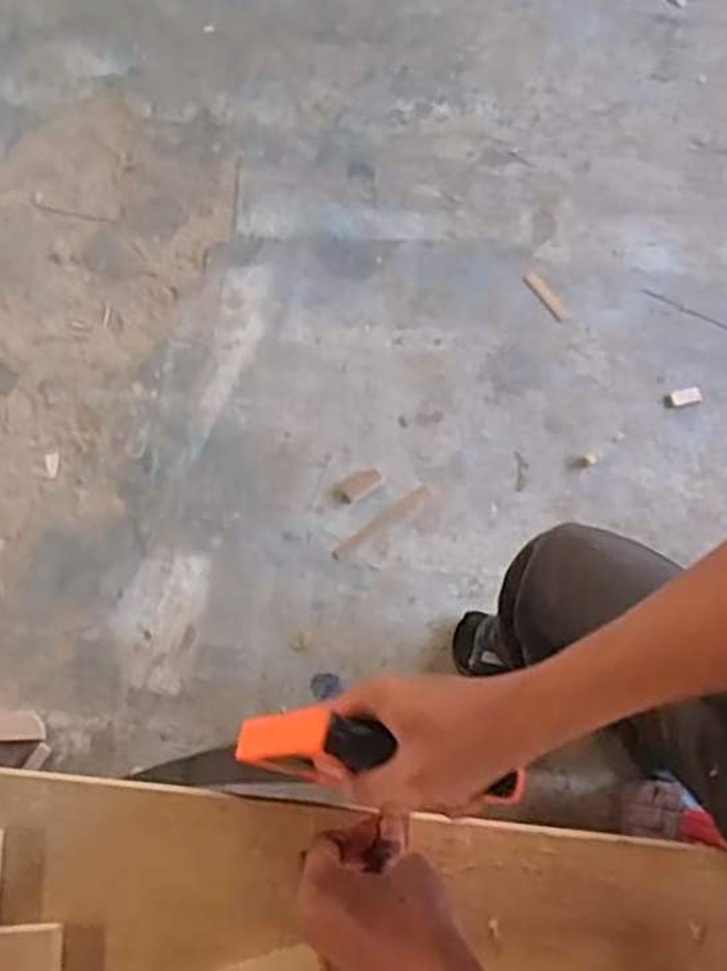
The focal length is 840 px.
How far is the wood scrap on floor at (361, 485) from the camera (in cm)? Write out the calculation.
Edges: (337, 497), (380, 473)
Real size ~ 8.4 cm
Size in the image = sqrt((380 - 337)**2 + (497 - 473)**2) = 49 px
Depth = focal length * real size / size in the image = 840 * 8.4 / 49 = 144.0 cm
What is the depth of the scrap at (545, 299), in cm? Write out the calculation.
Edges: (527, 272), (565, 320)
Real size ~ 11.5 cm
Size in the image = sqrt((565 - 527)**2 + (320 - 272)**2) = 61 px
Depth = focal length * real size / size in the image = 840 * 11.5 / 61 = 158.4 cm
